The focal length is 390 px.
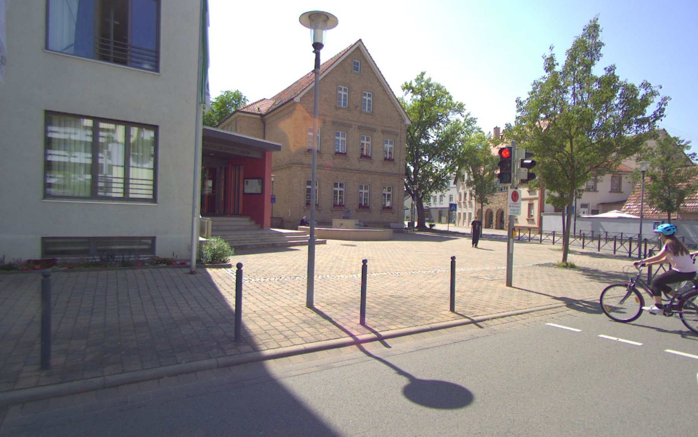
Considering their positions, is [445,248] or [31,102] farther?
[445,248]

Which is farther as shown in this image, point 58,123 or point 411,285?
point 58,123

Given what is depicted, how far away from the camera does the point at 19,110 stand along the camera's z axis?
8395 millimetres

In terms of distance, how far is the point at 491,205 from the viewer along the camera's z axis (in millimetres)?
55808

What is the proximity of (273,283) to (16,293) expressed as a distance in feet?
13.3

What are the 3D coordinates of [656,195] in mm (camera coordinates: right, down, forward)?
(22990, -1639, 29217)

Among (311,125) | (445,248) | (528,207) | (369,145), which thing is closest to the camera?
(311,125)

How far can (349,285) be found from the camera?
26.2ft

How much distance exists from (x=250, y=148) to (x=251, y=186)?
1776 millimetres

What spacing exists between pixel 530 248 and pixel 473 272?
11737 millimetres

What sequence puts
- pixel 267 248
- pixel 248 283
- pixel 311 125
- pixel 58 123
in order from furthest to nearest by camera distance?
pixel 267 248 → pixel 58 123 → pixel 248 283 → pixel 311 125

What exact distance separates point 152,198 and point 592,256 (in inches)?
721

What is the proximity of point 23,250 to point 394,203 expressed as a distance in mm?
29221

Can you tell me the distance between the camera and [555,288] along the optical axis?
874 centimetres

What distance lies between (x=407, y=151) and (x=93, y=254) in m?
35.8

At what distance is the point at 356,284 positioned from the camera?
8128 mm

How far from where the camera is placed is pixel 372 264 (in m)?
10.8

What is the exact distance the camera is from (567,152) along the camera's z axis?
1314cm

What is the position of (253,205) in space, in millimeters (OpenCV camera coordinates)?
(-4482, -585, 18027)

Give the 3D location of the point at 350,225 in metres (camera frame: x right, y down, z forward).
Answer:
(0.07, 0.42, 24.22)

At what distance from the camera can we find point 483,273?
10.3 meters

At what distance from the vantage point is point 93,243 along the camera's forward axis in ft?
30.8

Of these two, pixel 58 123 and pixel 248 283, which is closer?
pixel 248 283
